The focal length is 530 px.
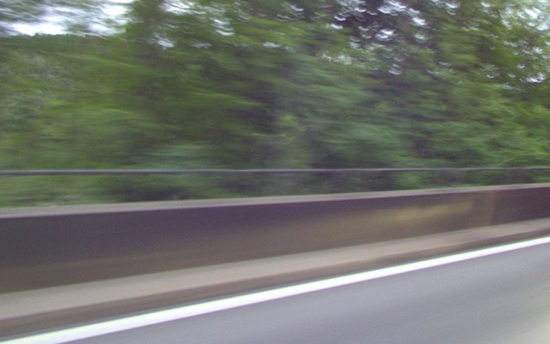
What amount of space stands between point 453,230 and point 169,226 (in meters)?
5.52

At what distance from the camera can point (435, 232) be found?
8976 mm

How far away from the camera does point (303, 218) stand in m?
7.20

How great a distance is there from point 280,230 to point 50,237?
2812 mm

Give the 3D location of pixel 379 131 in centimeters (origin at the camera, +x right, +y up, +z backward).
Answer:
(366, 135, -1805)

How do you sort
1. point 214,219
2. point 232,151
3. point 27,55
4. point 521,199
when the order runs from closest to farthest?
point 214,219
point 521,199
point 232,151
point 27,55

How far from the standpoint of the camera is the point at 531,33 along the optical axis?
38597 millimetres

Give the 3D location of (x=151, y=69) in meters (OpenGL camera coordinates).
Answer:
(-4.28, 3.43, -18.51)

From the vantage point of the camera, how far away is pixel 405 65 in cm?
2710

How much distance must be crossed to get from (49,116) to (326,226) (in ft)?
83.0

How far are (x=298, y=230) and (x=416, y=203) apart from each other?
2.55 m

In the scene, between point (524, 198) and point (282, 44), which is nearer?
point (524, 198)

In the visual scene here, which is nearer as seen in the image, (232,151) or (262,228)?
(262,228)

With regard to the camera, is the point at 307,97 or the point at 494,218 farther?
the point at 307,97

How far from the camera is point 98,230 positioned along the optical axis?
18.3 feet

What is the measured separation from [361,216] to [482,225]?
11.2 ft

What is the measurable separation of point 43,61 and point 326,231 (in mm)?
28958

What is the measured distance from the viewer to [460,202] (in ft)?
30.8

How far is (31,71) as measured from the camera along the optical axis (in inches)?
1212

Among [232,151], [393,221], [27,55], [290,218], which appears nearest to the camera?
[290,218]

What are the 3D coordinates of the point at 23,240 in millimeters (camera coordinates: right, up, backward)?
(-2365, -618, -5185)

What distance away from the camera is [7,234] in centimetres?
510

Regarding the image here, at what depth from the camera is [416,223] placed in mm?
8674
